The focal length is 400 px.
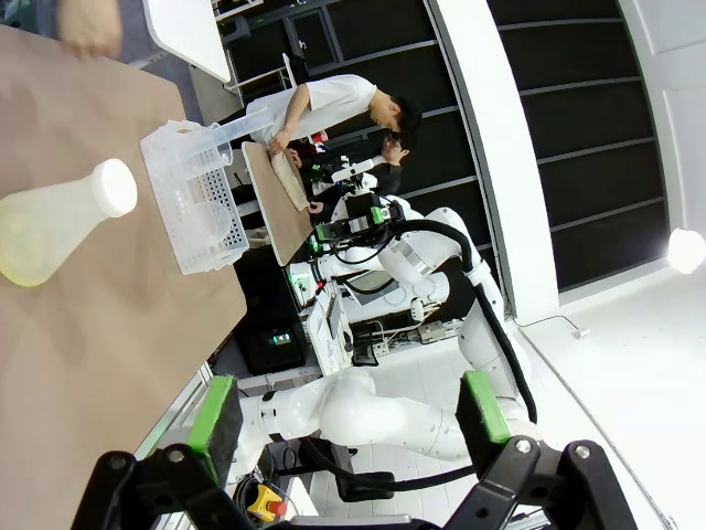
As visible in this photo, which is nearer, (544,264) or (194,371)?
(194,371)

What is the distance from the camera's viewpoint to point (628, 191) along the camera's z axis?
4.438 metres

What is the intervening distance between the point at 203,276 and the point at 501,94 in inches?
178.26

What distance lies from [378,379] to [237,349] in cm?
210.6

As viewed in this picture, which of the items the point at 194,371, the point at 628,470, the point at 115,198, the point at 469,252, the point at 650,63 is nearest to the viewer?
the point at 115,198

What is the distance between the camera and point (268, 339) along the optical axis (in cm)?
272.4

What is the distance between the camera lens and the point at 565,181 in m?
4.494

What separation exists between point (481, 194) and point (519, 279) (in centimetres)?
117.5

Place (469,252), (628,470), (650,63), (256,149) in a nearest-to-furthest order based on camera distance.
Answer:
(469,252) < (256,149) < (628,470) < (650,63)

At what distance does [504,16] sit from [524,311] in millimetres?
3782

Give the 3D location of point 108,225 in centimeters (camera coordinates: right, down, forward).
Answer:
(-35.6, -6.7, 50.7)

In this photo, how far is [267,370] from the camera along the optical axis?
110.13 inches

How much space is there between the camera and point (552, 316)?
4.719 metres

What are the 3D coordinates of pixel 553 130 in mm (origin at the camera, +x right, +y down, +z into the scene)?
(2507, -1750, 4331)

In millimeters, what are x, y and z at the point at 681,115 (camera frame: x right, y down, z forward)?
(4058, -1923, 3417)

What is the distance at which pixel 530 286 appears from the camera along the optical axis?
471.5 centimetres

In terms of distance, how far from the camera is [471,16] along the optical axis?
13.088 feet

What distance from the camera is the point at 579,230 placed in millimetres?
4645

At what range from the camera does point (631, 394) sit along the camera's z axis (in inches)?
111.72

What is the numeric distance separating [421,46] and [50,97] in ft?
16.412

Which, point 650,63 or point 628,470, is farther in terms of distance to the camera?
point 650,63

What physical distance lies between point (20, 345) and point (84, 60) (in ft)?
1.531

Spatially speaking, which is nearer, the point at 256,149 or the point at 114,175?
the point at 114,175
